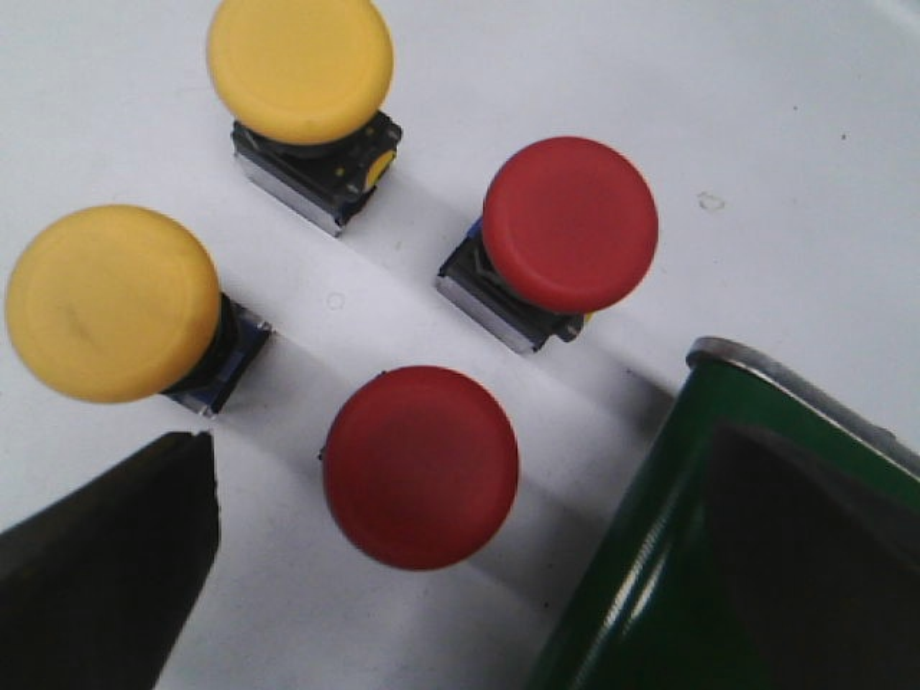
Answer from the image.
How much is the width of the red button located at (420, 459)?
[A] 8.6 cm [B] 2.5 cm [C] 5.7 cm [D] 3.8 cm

[D] 3.8 cm

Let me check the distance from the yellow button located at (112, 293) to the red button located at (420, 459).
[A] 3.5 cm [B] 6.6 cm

[B] 6.6 cm

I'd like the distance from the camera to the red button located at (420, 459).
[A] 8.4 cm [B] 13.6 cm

[B] 13.6 cm

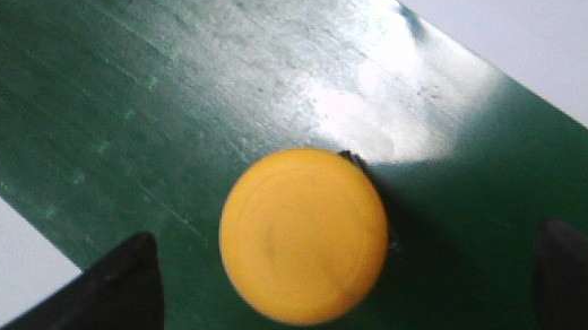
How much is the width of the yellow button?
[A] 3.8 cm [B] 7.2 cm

[A] 3.8 cm

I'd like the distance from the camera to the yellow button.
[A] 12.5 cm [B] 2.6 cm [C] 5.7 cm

[A] 12.5 cm

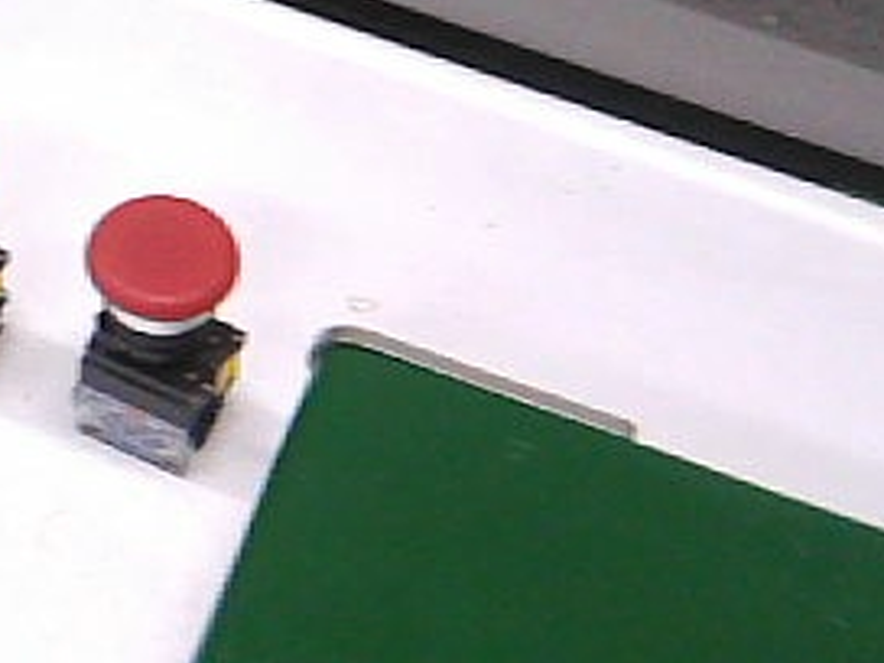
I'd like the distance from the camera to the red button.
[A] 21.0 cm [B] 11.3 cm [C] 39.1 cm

[C] 39.1 cm

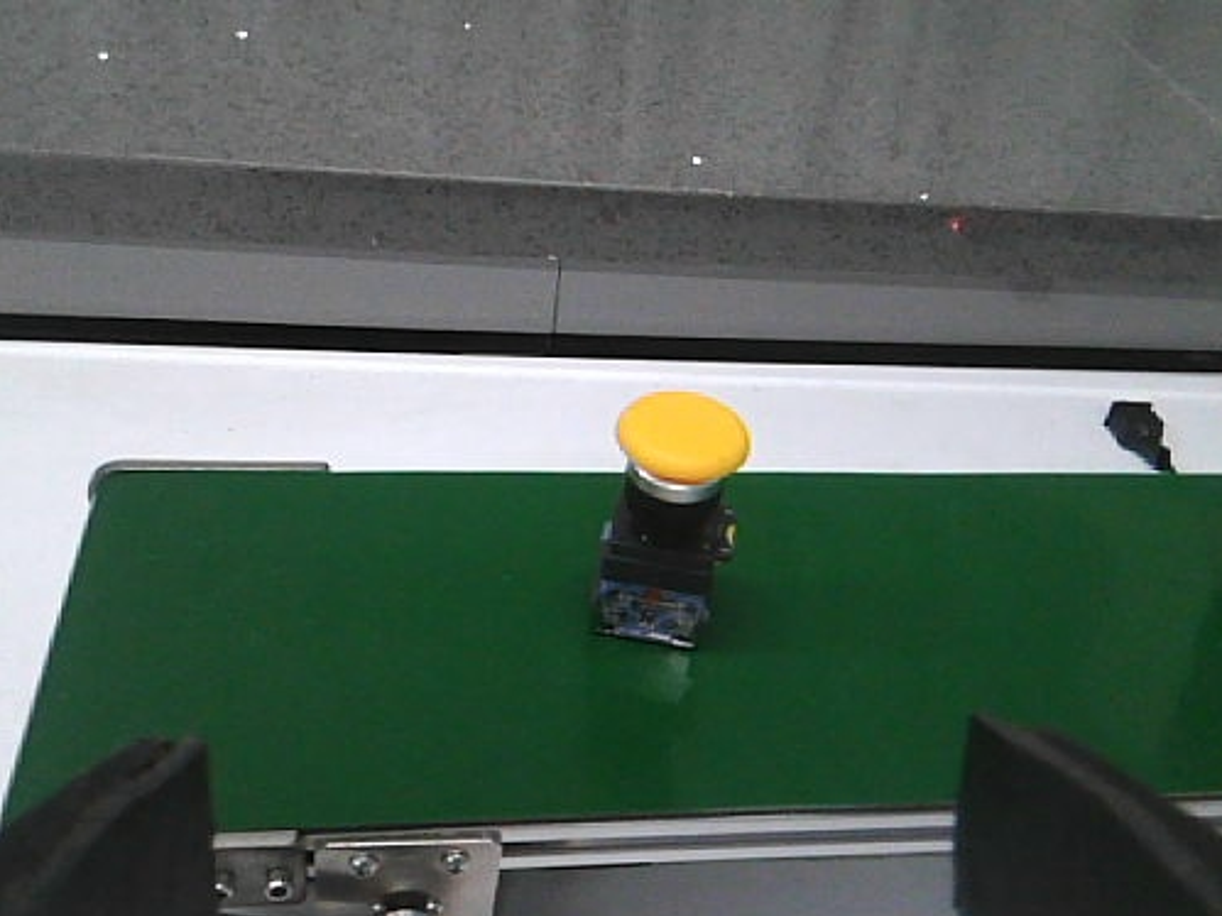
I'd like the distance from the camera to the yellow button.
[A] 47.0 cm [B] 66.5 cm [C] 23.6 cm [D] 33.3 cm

[D] 33.3 cm

